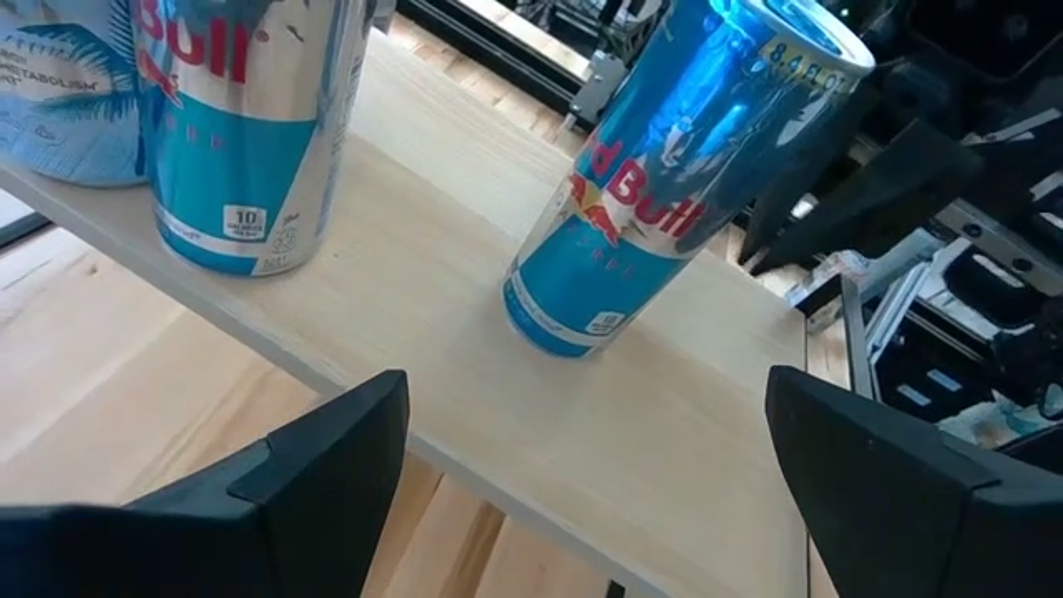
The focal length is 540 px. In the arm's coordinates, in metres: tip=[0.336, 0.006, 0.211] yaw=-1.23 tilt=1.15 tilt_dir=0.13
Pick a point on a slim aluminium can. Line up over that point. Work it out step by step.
Slim aluminium can: at (663, 183)
Spot straight below the gripper: (461, 527)
Offset right in the image ≈ 0.021 m
Offset up in the image ≈ 0.068 m
Image right, in the arm's axes = (cos(yaw), sin(yaw)) = (cos(-1.23), sin(-1.23)) = (0.334, -0.942)
Image up, in the arm's axes = (-sin(yaw), cos(yaw)) = (0.942, 0.334)
Move = offset right × image right + offset up × image up = 0.021 × (0.334, -0.942) + 0.068 × (0.942, 0.334) = (0.071, 0.003) m
New position = tip + move = (0.336, 0.006) + (0.071, 0.003) = (0.407, 0.009) m
Distance to move = √(0.071² + 0.003²) = 0.071 m
Lined up before moving (within 0.02 m)? 0.071 ≥ 0.02, so no
